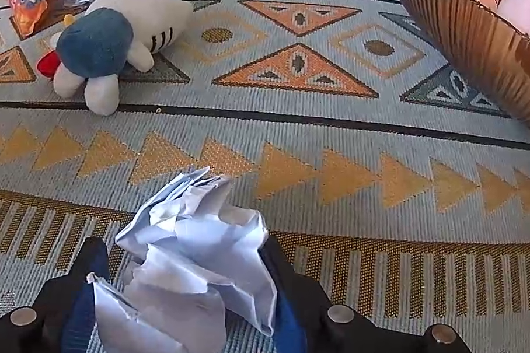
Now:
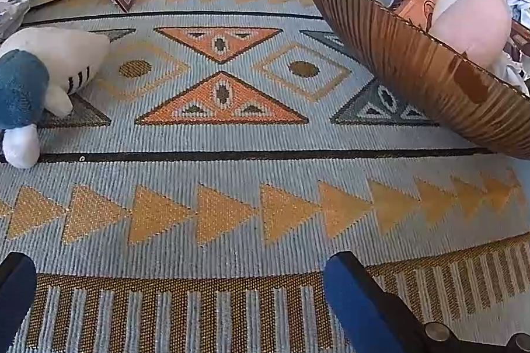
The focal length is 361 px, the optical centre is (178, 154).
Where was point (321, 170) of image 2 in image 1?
[385, 143]
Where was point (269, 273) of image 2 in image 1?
[321, 233]
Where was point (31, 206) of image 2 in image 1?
[105, 149]
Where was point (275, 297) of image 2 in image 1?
[324, 257]
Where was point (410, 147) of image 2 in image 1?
[476, 133]
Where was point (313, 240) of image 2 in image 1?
[369, 208]
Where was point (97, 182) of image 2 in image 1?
[170, 132]
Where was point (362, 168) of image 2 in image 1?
[425, 147]
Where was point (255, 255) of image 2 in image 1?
[310, 213]
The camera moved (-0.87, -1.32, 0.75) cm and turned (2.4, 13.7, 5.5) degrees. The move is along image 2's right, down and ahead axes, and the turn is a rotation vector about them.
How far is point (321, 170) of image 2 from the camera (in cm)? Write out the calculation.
In image 1: (385, 143)
Lens distortion: too large to triangulate
Depth by eye ≈ 15.5 cm
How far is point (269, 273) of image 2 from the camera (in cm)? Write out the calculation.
In image 1: (321, 233)
Lens distortion: too large to triangulate
Depth by eye ≈ 12.6 cm
